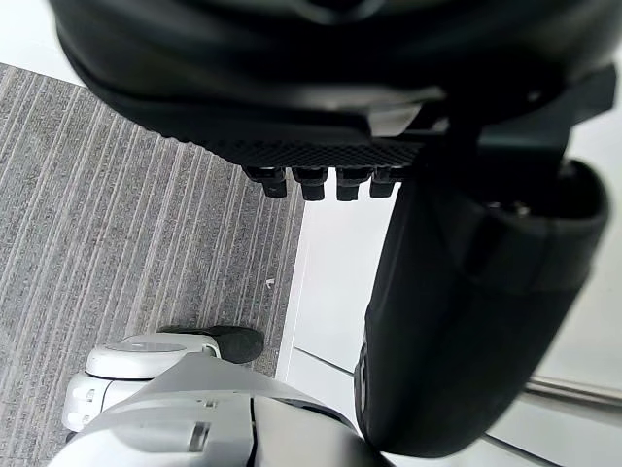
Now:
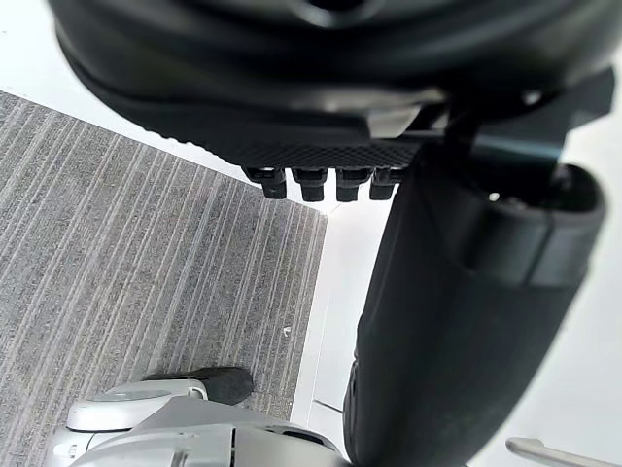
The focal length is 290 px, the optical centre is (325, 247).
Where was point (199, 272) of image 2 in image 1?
[174, 226]
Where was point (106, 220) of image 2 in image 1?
[73, 176]
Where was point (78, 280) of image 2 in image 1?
[51, 238]
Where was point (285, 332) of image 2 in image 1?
[268, 284]
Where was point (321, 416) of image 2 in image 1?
[299, 362]
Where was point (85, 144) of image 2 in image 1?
[45, 99]
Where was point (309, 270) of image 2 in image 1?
[292, 222]
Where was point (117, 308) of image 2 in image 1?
[92, 264]
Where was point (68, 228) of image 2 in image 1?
[36, 186]
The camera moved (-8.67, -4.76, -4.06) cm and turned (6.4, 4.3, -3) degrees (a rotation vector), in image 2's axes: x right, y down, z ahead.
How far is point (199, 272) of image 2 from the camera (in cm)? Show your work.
Match in image 1: (174, 226)
Lens distortion: small
With the camera's turn undone = (174, 226) rotated by (-6.4, -4.3, 3) degrees = (146, 249)
Parallax in x = 146 - 199 = -53 px
Pixels from centre = 146 - 325 = -179 px
Depth = (focal length * move right - pixels from centre * move ahead) / parallax = (290 * (-8.67) - (-179) * (-4.06)) / (-53) = (-2514.3 - 726.74) / (-53) = -3241.04 / (-53) = 61.2 cm
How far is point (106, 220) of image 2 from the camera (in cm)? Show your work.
Match in image 1: (73, 176)
Lens distortion: small
With the camera's turn undone = (73, 176) rotated by (-6.4, -4.3, 3) degrees = (43, 192)
Parallax in x = 43 - 106 = -63 px
Pixels from centre = 43 - 325 = -282 px
Depth = (focal length * move right - pixels from centre * move ahead) / parallax = (290 * (-8.67) - (-282) * (-4.06)) / (-63) = (-2514.3 - 1144.92) / (-63) = -3659.22 / (-63) = 58.1 cm
